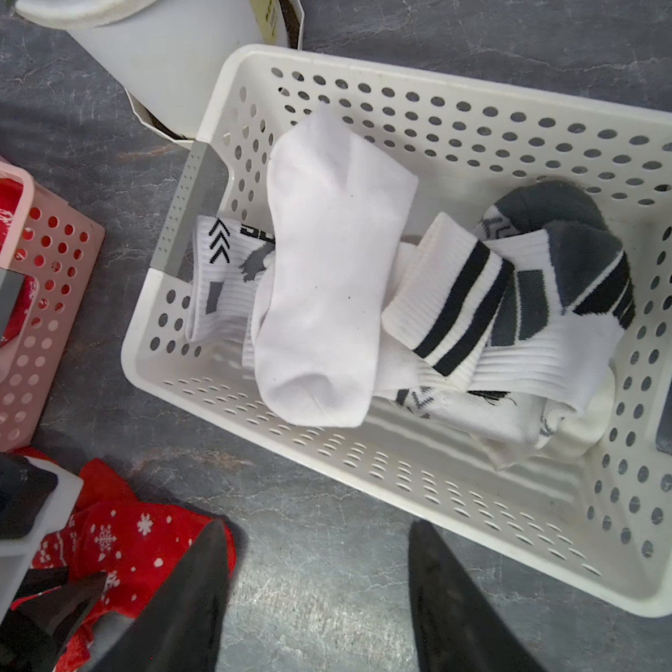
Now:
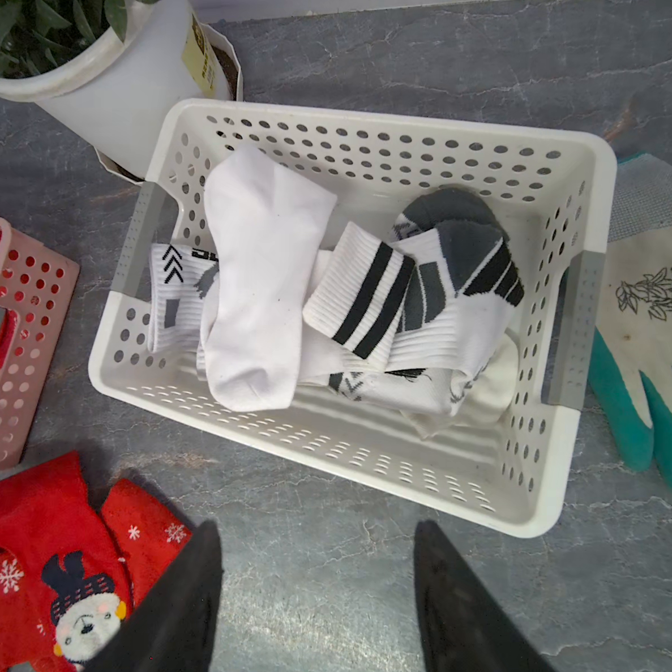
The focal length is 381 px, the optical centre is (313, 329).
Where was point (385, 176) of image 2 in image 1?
[473, 159]
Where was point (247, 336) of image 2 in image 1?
[307, 335]
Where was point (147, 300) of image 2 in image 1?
[188, 281]
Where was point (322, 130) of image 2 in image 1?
[413, 97]
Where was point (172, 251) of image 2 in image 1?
[220, 226]
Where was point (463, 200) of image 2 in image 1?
[572, 197]
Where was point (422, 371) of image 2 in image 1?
[506, 394]
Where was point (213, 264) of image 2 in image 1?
[263, 244]
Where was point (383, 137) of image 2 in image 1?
[489, 112]
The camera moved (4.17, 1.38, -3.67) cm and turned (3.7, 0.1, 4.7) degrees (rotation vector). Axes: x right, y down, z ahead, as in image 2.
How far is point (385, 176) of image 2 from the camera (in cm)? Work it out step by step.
In image 1: (473, 159)
Lens distortion: small, but non-square pixels can throw off triangulation
Estimated depth ≈ 29.4 cm
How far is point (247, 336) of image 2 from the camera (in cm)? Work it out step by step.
In image 1: (307, 335)
Lens distortion: small
Corrected for the turn = (307, 335) rotated by (-3.7, -0.1, -4.7) degrees = (308, 360)
Shift in x = 308 - 247 = 61 px
Pixels from centre = 308 - 313 = -5 px
Depth = (focal length × move right - pixels from centre × move ahead) / shift = (381 × 4.17 - (-5) × (-3.67)) / 61 = (1588.77 - 18.35) / 61 = 1570.42 / 61 = 25.7 cm
